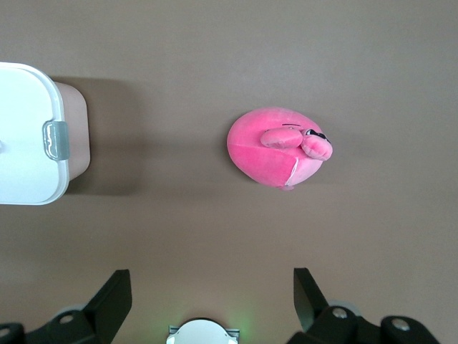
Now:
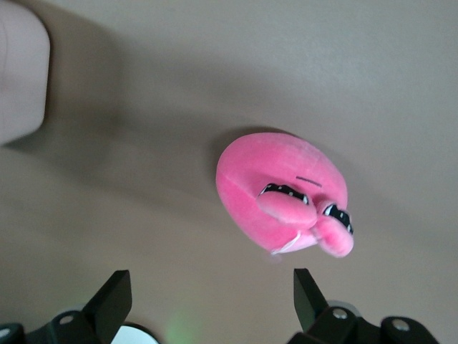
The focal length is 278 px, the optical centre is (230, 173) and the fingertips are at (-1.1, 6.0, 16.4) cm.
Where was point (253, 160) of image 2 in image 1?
[251, 125]
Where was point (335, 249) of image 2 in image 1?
[321, 152]
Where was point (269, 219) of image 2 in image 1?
[274, 156]
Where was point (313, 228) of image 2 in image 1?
[302, 145]
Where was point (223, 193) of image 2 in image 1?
[238, 157]
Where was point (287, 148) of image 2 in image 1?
[270, 111]
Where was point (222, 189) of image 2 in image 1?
[236, 154]
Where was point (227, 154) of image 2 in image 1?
[232, 131]
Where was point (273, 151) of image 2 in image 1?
[262, 115]
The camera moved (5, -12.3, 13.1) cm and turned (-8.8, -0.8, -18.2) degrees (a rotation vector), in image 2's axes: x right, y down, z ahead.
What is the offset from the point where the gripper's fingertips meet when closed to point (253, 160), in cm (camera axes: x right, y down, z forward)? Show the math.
Match in image 1: (251, 125)
Lens distortion: small
Without the rotation = (251, 125) rotated by (8.8, 0.8, 18.2) degrees = (277, 90)
Parallax in y = 90 - 160 = -70 px
Pixels from centre = 90 - 173 = -83 px
Depth = (focal length * move down - pixels from centre * move ahead) / parallax = (278 * (-12.3) - (-83) * 13.1) / (-70) = (-3419.4 - (-1087.3)) / (-70) = -2332.1 / (-70) = 33.3 cm
Right of the camera = (x - centre x) * depth / focal length = (253 - 230) * 33.3 / 278 = 2.8 cm
Down from the camera = (y - centre y) * depth / focal length = (160 - 173) * 33.3 / 278 = -1.6 cm
From the fingertips = (right, down, depth) - fingertips = (2.8, -1.6, 33.3) - (-1.1, 6.0, 16.4) = (3.9, -7.6, 16.9) cm
Would the fingertips close on that exact spot? no
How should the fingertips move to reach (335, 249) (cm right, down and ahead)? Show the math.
Match in image 1: (321, 152)
Lens distortion: small
Without the rotation = (321, 152) rotated by (8.8, 0.8, 18.2) degrees = (336, 140)
Parallax in y = 140 - 249 = -109 px
Pixels from centre = 140 - 173 = -33 px
Depth = (focal length * move down - pixels from centre * move ahead) / parallax = (278 * (-12.3) - (-33) * 13.1) / (-109) = (-3419.4 - (-432.3)) / (-109) = -2987.1 / (-109) = 27.4 cm
Right of the camera = (x - centre x) * depth / focal length = (335 - 230) * 27.4 / 278 = 10.3 cm
Down from the camera = (y - centre y) * depth / focal length = (249 - 173) * 27.4 / 278 = 7.5 cm
From the fingertips = (right, down, depth) - fingertips = (10.3, 7.5, 27.4) - (-1.1, 6.0, 16.4) = (11.4, 1.5, 11.0) cm
Would the fingertips close on that exact spot? no
